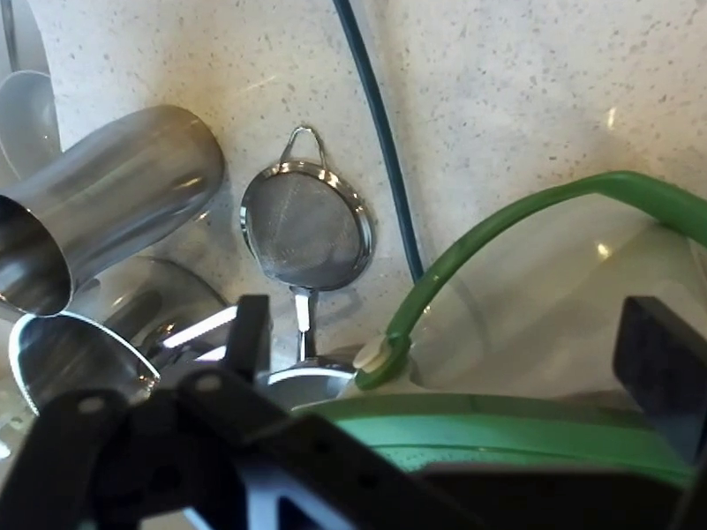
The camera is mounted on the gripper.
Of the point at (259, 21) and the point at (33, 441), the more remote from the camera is the point at (259, 21).
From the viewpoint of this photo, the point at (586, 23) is thirty-four centimetres away.
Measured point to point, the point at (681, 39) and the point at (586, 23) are five centimetres apart.
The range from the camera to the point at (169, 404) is eleven centimetres.
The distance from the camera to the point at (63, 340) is fifty-four centimetres.
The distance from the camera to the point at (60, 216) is thirty-five centimetres.
